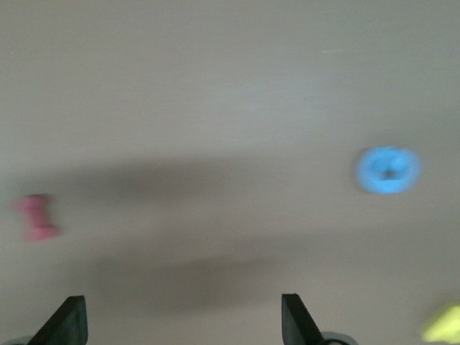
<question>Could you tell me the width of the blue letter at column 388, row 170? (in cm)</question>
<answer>3.2</answer>
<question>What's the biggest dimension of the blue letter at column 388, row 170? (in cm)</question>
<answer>4.4</answer>
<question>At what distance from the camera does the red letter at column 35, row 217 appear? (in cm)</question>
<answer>23.2</answer>
